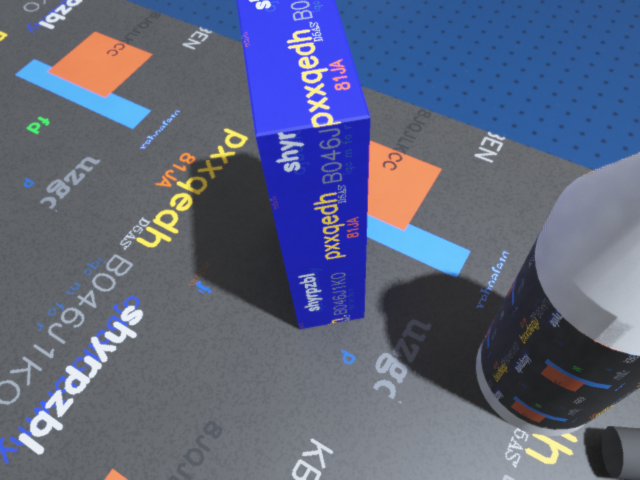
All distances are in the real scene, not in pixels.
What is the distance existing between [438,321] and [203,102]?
0.26 m

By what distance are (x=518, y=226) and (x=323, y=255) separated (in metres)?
0.17

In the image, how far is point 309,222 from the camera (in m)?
0.23

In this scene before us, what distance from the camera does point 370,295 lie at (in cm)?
34.0

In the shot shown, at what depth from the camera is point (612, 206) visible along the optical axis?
0.17 m

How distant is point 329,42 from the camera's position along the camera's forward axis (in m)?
0.21

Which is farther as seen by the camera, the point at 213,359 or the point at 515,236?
the point at 515,236

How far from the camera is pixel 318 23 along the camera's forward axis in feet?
0.71

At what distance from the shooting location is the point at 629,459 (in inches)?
10.23

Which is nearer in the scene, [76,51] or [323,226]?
[323,226]

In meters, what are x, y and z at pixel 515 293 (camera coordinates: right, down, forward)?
(0.085, 0.023, 0.235)

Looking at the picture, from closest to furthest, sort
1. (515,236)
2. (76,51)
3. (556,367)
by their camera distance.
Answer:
(556,367) → (515,236) → (76,51)

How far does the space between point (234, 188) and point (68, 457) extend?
0.651 feet

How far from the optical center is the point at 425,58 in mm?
1449

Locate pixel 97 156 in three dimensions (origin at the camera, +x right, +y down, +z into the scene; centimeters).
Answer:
(-17.1, -6.4, 41.6)

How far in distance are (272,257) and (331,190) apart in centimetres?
14.8

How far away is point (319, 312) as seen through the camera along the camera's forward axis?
314 mm
